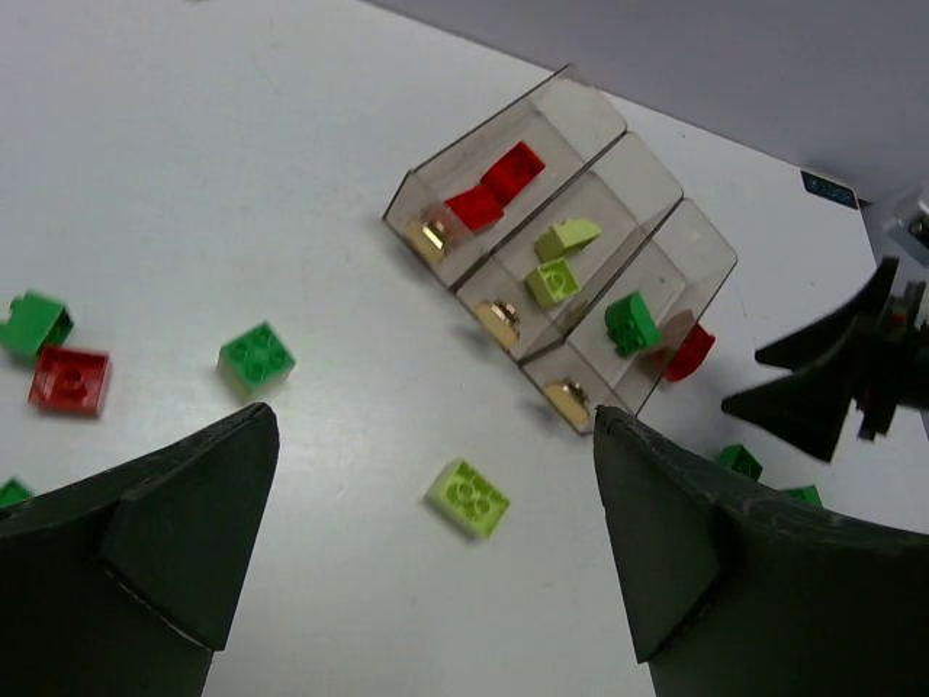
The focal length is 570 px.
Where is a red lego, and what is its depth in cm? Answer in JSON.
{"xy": [68, 384], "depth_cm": 31.0}
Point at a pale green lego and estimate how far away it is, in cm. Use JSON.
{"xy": [462, 494], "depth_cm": 39.0}
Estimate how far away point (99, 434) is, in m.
0.322
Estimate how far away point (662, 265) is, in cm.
56.3
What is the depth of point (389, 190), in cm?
45.5
